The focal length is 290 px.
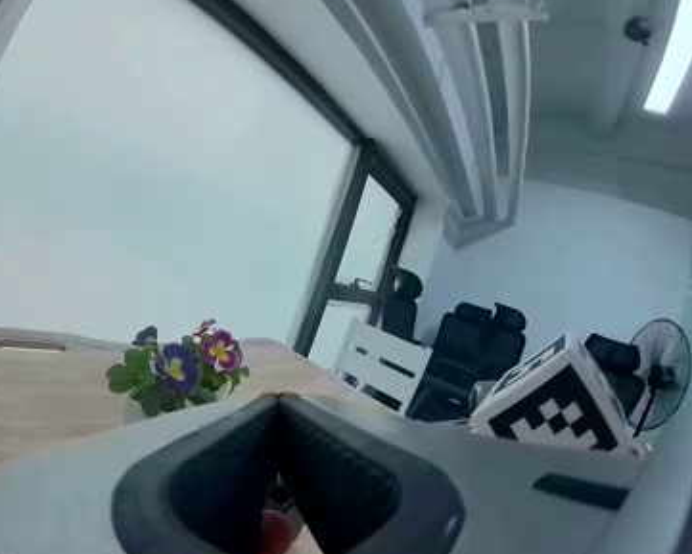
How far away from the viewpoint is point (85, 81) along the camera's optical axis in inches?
17.84

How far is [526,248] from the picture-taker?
2788 mm

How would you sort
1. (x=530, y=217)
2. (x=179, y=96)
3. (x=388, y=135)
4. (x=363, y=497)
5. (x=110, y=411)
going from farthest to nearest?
(x=530, y=217) → (x=388, y=135) → (x=179, y=96) → (x=110, y=411) → (x=363, y=497)

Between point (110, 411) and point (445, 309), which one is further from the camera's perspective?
point (445, 309)

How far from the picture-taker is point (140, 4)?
1.581 ft

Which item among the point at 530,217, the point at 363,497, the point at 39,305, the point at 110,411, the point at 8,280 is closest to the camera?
the point at 363,497

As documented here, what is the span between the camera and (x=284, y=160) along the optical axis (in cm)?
116.2

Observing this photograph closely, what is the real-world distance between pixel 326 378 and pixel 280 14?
1.147m

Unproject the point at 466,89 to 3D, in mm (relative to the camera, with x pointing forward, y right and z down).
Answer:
(1191, 597, -841)

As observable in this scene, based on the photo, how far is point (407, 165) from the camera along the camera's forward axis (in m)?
1.804

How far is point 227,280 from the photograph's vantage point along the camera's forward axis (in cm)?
108.5

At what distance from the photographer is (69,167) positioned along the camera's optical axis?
0.498 metres

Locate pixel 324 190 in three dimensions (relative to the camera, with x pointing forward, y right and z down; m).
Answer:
(1.459, -0.099, -0.446)

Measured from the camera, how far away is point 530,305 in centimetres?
269.4

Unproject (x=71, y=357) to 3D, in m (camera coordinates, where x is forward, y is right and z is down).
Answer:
(0.344, -0.452, 0.151)

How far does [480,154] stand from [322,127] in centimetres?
108.6

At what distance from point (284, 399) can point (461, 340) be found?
266.3 cm

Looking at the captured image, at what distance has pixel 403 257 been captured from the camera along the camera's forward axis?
2.333 meters

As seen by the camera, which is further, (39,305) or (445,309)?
(445,309)

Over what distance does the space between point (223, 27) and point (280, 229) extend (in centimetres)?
84.7

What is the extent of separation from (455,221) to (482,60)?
1969 mm

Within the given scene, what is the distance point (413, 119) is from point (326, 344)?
1419mm

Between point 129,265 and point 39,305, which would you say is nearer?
point 39,305
